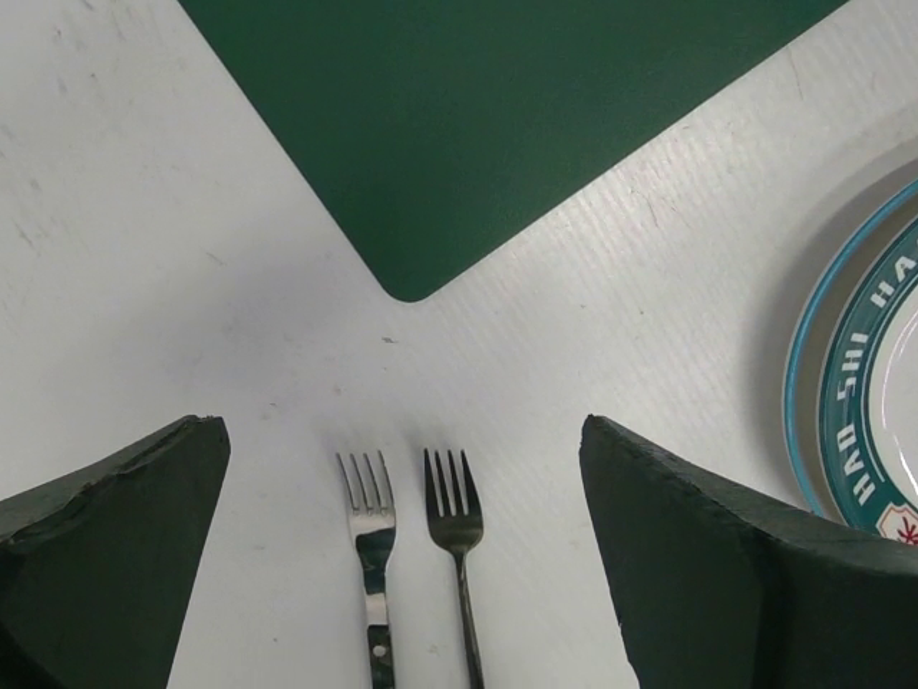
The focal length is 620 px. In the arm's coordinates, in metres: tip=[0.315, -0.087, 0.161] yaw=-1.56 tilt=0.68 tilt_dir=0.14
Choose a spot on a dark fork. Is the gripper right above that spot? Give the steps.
Dark fork: at (452, 501)
Spot straight below the gripper: (435, 346)
Offset right in the picture ≈ 0.009 m
Offset up in the picture ≈ -0.076 m
Picture right, in the arm's axes = (cos(yaw), sin(yaw)) = (cos(-1.56), sin(-1.56)) = (0.011, -1.000)
Picture up, in the arm's axes = (-sin(yaw), cos(yaw)) = (1.000, 0.011)
Move = offset right × picture right + offset up × picture up = 0.009 × (0.011, -1.000) + (-0.076) × (1.000, 0.011) = (-0.076, -0.010) m
Goal = tip + move = (0.315, -0.087) + (-0.076, -0.010) = (0.239, -0.097) m
Length of the move = √((-0.076)² + (-0.010)²) = 0.077 m
Lined up (within 0.02 m)? 0.077 ≥ 0.02, so no
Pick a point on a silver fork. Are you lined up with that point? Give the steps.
Silver fork: at (372, 508)
Spot straight below the gripper: (435, 346)
Offset right in the picture ≈ -0.031 m
Offset up in the picture ≈ -0.082 m
Picture right, in the arm's axes = (cos(yaw), sin(yaw)) = (cos(-1.56), sin(-1.56)) = (0.011, -1.000)
Picture up, in the arm's axes = (-sin(yaw), cos(yaw)) = (1.000, 0.011)
Move = offset right × picture right + offset up × picture up = -0.031 × (0.011, -1.000) + (-0.082) × (1.000, 0.011) = (-0.082, 0.030) m
Goal = tip + move = (0.315, -0.087) + (-0.082, 0.030) = (0.233, -0.057) m
Length of the move = √((-0.082)² + 0.030²) = 0.087 m
Lined up (within 0.02 m)? 0.087 ≥ 0.02, so no
